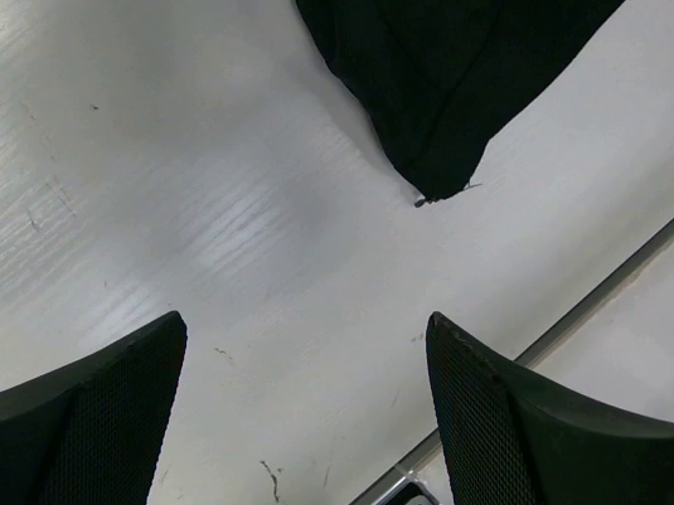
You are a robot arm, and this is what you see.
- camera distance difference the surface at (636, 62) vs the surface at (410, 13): 3.2 inches
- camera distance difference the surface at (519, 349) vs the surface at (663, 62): 2.0 inches
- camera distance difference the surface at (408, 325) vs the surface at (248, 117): 3.5 inches
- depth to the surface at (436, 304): 11.8 inches
